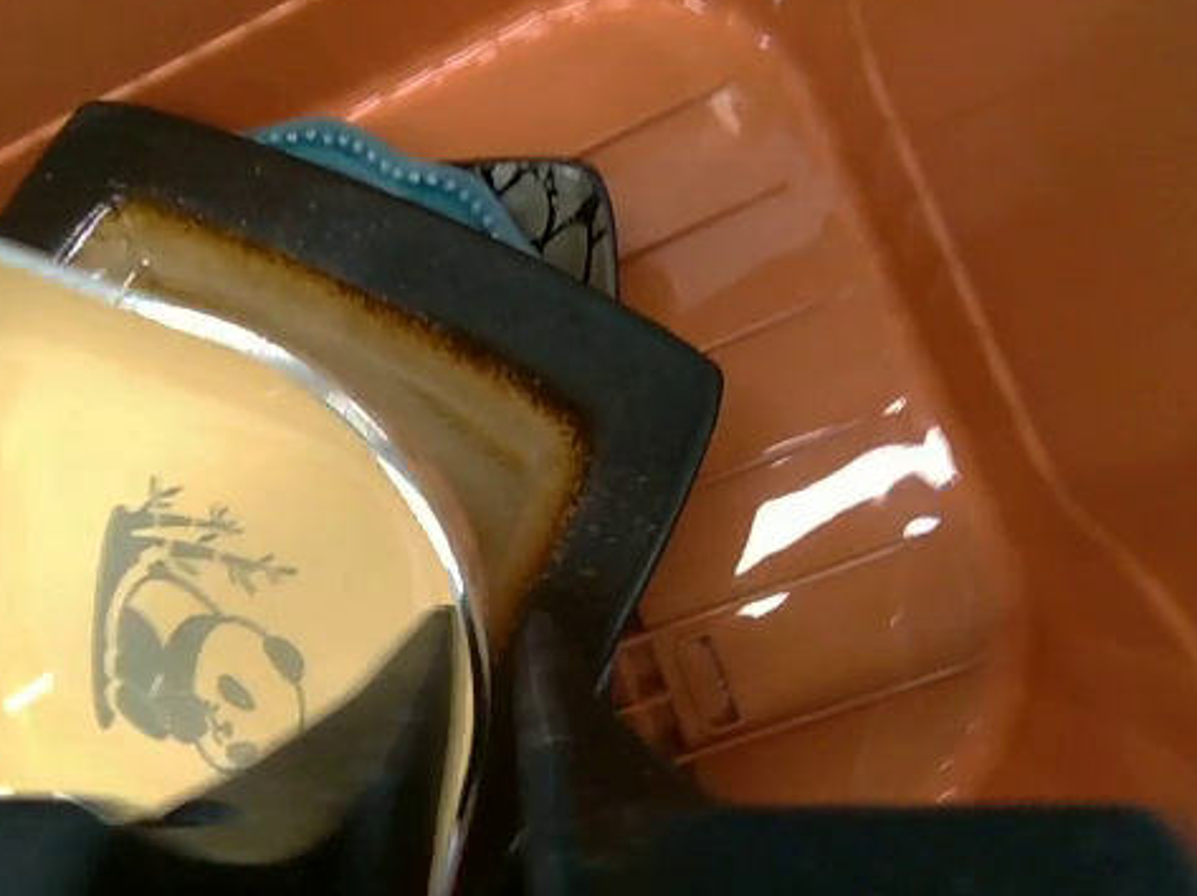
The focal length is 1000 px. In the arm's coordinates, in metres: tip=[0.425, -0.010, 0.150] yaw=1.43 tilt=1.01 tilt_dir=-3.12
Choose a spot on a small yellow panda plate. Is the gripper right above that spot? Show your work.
Small yellow panda plate: at (64, 537)
Where the gripper would land: (615, 634)
Offset right in the picture ≈ -0.086 m
Offset up in the picture ≈ 0.017 m
Picture right, in the arm's axes = (cos(yaw), sin(yaw)) = (cos(1.43), sin(1.43)) = (0.140, 0.990)
Picture up, in the arm's axes = (-sin(yaw), cos(yaw)) = (-0.990, 0.140)
Move = offset right * picture right + offset up * picture up = -0.086 * (0.140, 0.990) + 0.017 * (-0.990, 0.140) = (-0.029, -0.083) m
New position = tip + move = (0.425, -0.010) + (-0.029, -0.083) = (0.396, -0.093) m
Length of the move = sqrt((-0.029)^2 + (-0.083)^2) = 0.088 m
Lined up (within 0.02 m)? 0.088 >= 0.02, so no
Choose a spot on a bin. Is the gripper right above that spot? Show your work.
Bin: at (975, 175)
Where the gripper would land: (615, 634)
Offset right in the picture ≈ 0.078 m
Offset up in the picture ≈ 0.084 m
Picture right, in the arm's axes = (cos(yaw), sin(yaw)) = (cos(1.43), sin(1.43)) = (0.140, 0.990)
Picture up, in the arm's axes = (-sin(yaw), cos(yaw)) = (-0.990, 0.140)
Move = offset right * picture right + offset up * picture up = 0.078 * (0.140, 0.990) + 0.084 * (-0.990, 0.140) = (-0.072, 0.089) m
New position = tip + move = (0.425, -0.010) + (-0.072, 0.089) = (0.353, 0.079) m
Length of the move = sqrt((-0.072)^2 + 0.089^2) = 0.114 m
Lined up (within 0.02 m)? 0.114 >= 0.02, so no
